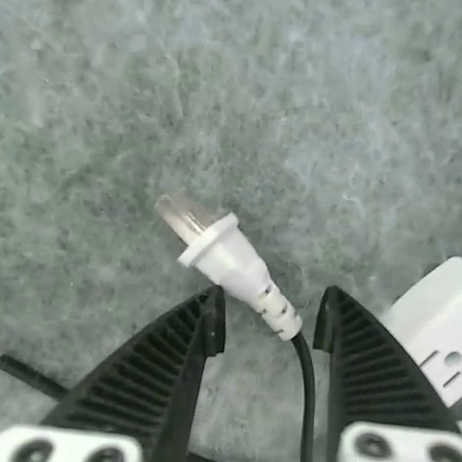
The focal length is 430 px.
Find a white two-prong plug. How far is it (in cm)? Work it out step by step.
Position in the image: (219, 254)
Edge pixels: (157, 201), (285, 296)
Size in pixels = √((285 − 157)² + (296 − 201)²) = 159 px
True size ≈ 4.9 cm
Distance from the camera = focal length × true size / size in pixels = 430 × 4.9 / 159 = 13.3 cm
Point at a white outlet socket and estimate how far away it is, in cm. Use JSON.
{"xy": [457, 322], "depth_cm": 13.6}
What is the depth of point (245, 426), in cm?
15.6
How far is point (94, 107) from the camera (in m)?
0.129
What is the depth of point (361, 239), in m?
0.146
